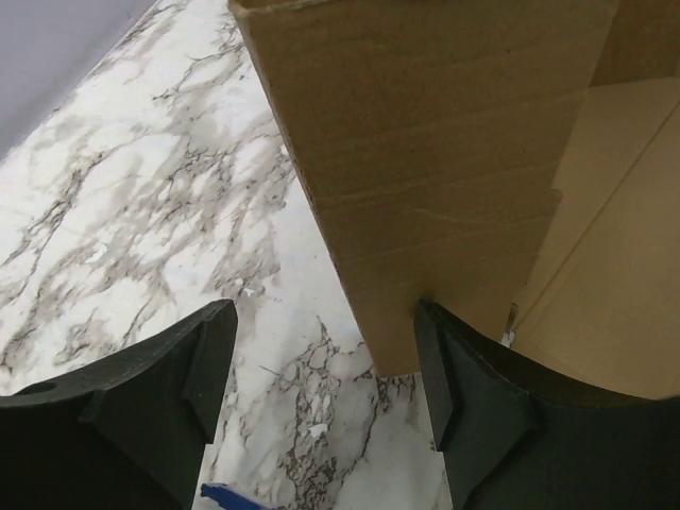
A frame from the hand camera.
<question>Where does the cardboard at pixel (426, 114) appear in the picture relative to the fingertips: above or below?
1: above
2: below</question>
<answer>1</answer>
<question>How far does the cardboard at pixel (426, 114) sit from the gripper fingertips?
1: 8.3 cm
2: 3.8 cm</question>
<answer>1</answer>
